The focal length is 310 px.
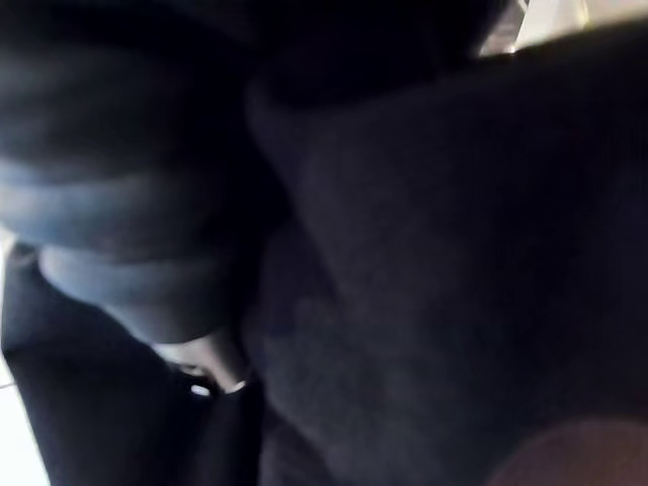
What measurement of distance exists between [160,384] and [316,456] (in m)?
0.06

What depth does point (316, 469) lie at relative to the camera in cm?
7.0

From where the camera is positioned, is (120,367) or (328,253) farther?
(120,367)

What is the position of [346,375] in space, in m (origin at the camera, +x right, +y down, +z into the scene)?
(0.007, 0.026, 0.067)

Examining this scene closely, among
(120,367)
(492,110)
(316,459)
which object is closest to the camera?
(492,110)

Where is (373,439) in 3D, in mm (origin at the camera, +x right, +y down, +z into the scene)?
(12, 39, 65)

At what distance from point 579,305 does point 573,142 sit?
1.10 inches

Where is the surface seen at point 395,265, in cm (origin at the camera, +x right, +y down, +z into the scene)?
(1.4, 0.2, 5.4)

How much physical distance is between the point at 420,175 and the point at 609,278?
0.119 feet

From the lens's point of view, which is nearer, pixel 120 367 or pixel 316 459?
pixel 316 459

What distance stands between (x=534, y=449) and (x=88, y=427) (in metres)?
0.11

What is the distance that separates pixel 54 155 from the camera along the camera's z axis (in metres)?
0.05

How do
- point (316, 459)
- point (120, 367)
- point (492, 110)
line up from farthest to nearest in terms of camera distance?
point (120, 367) → point (316, 459) → point (492, 110)

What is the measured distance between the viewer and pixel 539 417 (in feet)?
0.16

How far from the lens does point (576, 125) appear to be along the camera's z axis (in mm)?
44

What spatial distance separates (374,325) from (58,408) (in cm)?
8.9

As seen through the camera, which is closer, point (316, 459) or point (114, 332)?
point (316, 459)

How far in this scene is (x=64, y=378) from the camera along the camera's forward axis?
0.09 metres

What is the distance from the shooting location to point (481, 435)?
5.3 centimetres

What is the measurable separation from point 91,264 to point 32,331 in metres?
0.05

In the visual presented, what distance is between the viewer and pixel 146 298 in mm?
63

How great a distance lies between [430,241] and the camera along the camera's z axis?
0.05 metres

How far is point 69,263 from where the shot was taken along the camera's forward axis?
0.193 ft
